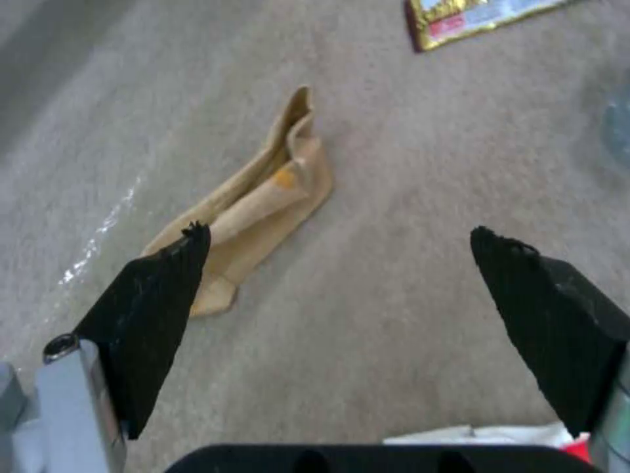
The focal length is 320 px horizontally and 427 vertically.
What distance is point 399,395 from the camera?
0.808 feet

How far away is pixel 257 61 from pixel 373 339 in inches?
9.47

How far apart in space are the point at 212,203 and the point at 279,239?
0.060 metres

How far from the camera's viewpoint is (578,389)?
7.7cm

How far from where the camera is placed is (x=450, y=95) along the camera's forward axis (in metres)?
0.298

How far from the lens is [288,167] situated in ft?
0.815

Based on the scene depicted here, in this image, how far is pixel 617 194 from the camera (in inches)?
10.27

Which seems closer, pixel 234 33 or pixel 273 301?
pixel 273 301

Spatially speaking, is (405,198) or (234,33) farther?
(234,33)

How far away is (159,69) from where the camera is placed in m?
0.347

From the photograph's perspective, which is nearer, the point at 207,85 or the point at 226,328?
the point at 226,328

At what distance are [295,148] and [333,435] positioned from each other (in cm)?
16.8

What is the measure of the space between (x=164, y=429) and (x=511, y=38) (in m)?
0.411

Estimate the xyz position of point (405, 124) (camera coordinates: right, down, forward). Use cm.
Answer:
(8.4, -7.9, 29.7)

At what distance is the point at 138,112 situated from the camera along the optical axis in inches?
13.31

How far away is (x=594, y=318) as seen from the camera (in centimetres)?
7.2

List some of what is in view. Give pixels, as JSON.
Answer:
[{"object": "yellow-black wrapper", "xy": [480, 16]}]

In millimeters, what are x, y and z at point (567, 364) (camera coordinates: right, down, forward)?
(63, 24, 79)
